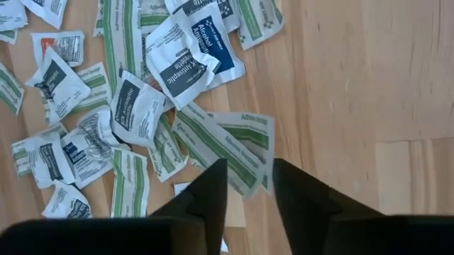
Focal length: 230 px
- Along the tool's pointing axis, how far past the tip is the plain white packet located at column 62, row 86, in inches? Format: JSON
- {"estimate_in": 4.2}
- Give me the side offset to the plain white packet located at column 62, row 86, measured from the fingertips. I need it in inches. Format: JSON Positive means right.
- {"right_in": -6.3}
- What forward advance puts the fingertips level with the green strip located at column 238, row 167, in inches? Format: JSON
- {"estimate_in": 1.4}
